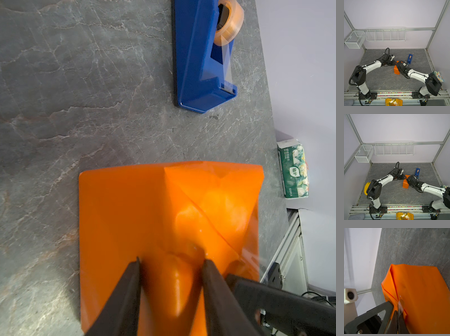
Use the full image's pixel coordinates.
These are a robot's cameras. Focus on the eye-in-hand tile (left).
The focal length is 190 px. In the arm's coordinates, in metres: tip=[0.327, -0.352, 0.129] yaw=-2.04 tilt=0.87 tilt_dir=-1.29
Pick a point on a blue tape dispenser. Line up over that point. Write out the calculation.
Blue tape dispenser: at (202, 58)
Where the gripper would land: (164, 274)
Error right in the image ~ 0.115 m
Error up in the image ~ 0.184 m
Image right, in the arm's axes = (cos(yaw), sin(yaw)) = (cos(-2.04), sin(-2.04)) = (-0.452, -0.892)
Image up, in the arm's axes = (-sin(yaw), cos(yaw)) = (0.892, -0.452)
Move = error right * image right + error up * image up = 0.115 * (-0.452, -0.892) + 0.184 * (0.892, -0.452) = (0.112, -0.186) m
Goal = tip + move = (0.327, -0.352) + (0.112, -0.186) = (0.439, -0.538) m
Length of the move = sqrt(0.112**2 + (-0.186)**2) = 0.217 m
Lined up already (within 0.02 m)? 0.217 >= 0.02, so no
